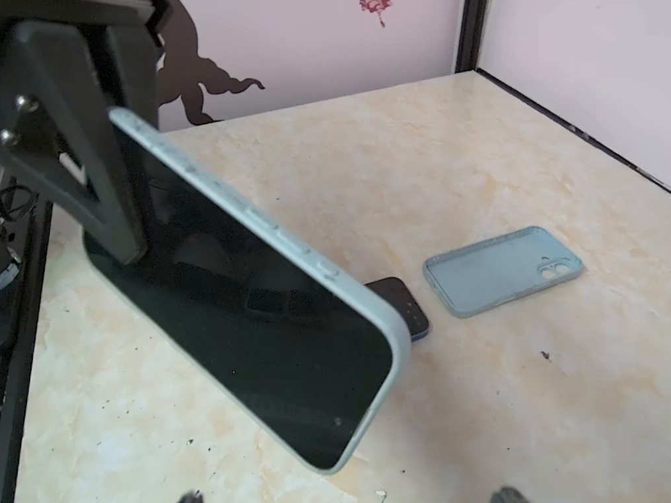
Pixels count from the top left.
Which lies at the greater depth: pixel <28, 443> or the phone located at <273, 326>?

pixel <28, 443>

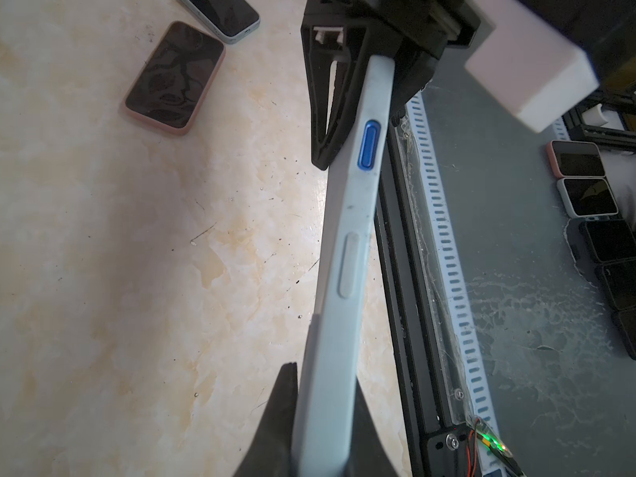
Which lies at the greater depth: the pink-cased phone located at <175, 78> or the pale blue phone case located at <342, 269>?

pink-cased phone

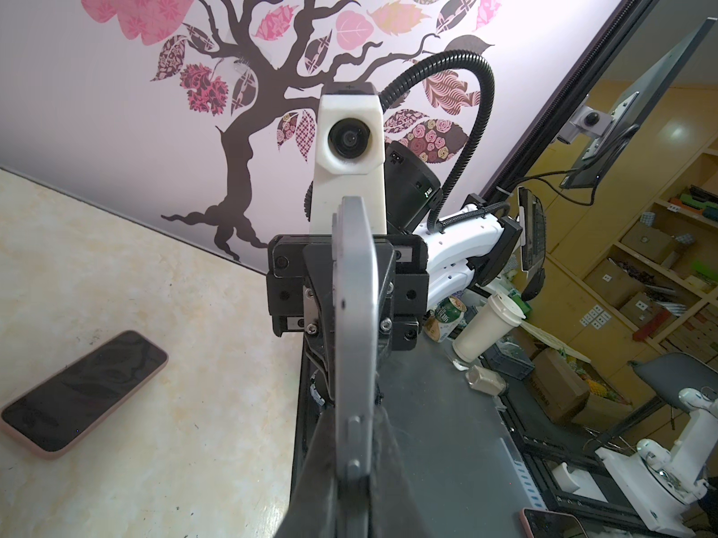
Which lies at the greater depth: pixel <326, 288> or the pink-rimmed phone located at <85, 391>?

pink-rimmed phone located at <85, 391>

